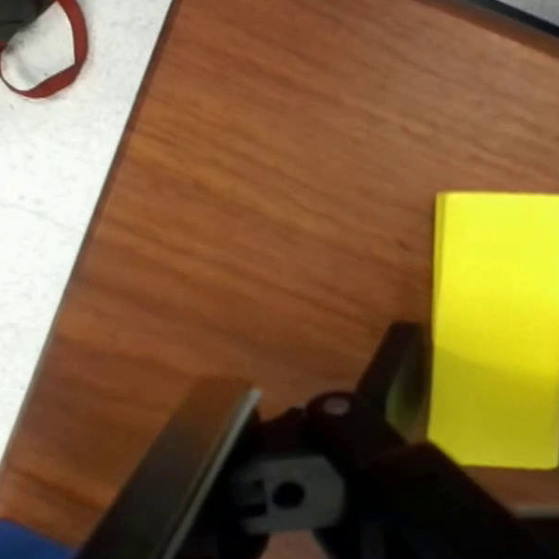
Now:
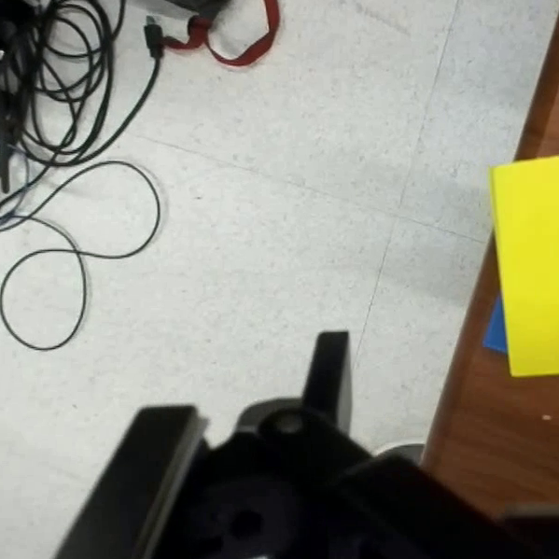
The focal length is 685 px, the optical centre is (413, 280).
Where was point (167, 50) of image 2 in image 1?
out of view
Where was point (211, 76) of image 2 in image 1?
[2, 102]
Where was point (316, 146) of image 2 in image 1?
hidden
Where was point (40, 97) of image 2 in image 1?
out of view
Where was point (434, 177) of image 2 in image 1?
hidden
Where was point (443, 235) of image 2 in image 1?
hidden
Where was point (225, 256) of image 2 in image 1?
out of view
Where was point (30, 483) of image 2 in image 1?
out of view
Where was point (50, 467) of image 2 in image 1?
out of view
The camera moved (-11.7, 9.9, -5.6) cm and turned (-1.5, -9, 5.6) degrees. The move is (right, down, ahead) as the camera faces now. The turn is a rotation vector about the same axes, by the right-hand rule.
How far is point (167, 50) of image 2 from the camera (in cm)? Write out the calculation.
In image 1: out of view, so can't triangulate
Estimated depth ≈ 107.0 cm
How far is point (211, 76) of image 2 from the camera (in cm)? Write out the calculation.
In image 1: (2, 102)
Lens distortion: small
With the camera's turn undone = (2, 102) rotated by (1.5, 9, -5.6) degrees = (120, 130)
Shift in x = 120 − 211 = -91 px
Pixels from centre = 120 − 413 = -293 px
Depth = (focal length × move right − pixels from centre × move ahead) ÷ shift = (685 × (-11.7) − (-293) × (-5.6)) ÷ (-91) = (-8014.5 − 1640.8) ÷ (-91) = -9655.3 ÷ (-91) = 106.1 cm
